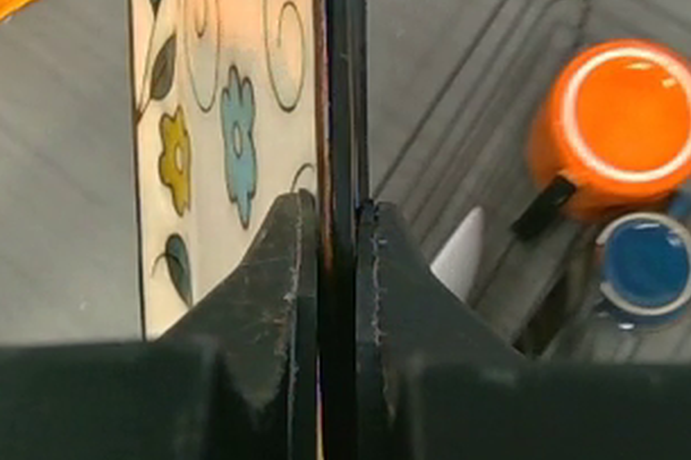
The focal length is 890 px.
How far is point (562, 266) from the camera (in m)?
0.533
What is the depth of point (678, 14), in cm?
57.4
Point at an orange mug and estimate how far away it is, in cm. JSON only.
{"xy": [619, 139], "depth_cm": 44.5}
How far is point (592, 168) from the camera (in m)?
0.442
